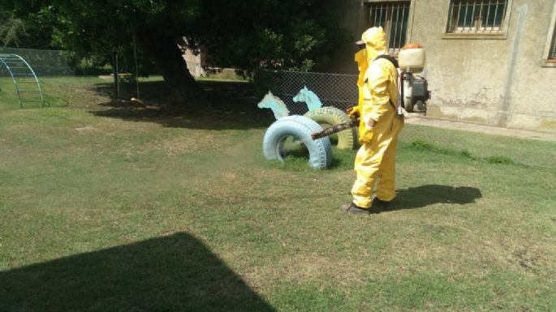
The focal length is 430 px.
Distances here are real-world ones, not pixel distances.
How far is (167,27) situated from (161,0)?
152cm

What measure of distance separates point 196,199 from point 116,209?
86 cm

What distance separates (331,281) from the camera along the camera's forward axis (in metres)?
3.37

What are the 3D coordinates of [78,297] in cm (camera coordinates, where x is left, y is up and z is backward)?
(138, -98, -299)

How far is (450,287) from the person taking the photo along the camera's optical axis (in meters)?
3.34

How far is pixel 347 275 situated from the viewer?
347 cm

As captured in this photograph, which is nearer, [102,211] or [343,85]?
[102,211]

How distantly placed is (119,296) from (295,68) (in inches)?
313

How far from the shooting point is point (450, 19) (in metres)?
10.2

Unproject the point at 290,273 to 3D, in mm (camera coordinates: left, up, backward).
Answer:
(-97, -940, -3463)

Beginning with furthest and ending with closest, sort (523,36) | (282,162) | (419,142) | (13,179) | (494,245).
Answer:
(523,36) > (419,142) > (282,162) > (13,179) > (494,245)

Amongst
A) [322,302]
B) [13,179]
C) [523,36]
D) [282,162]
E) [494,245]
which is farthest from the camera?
[523,36]

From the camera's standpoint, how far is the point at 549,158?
24.3 ft

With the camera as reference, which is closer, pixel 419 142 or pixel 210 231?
pixel 210 231

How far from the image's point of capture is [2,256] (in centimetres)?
351

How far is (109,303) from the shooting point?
2.95 metres

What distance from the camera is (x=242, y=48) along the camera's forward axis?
31.4 ft

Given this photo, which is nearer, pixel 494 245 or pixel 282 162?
pixel 494 245

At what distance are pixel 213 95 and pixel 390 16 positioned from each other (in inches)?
245

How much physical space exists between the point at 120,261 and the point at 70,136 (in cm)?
516

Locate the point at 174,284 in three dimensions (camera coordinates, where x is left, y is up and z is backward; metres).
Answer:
(0.77, -0.95, -3.21)

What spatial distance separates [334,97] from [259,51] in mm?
2271

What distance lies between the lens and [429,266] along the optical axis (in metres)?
3.67
